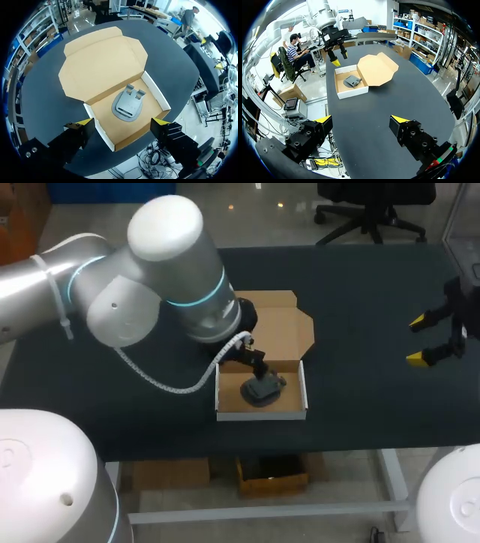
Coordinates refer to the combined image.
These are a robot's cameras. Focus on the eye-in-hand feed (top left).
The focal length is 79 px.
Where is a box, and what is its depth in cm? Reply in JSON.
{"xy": [156, 91], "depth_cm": 23.4}
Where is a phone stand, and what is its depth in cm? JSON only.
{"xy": [128, 106], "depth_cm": 22.0}
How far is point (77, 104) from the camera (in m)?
0.22
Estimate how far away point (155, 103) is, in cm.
24.2
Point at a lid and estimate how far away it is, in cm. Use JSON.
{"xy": [100, 63], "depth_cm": 19.5}
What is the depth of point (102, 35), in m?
0.19
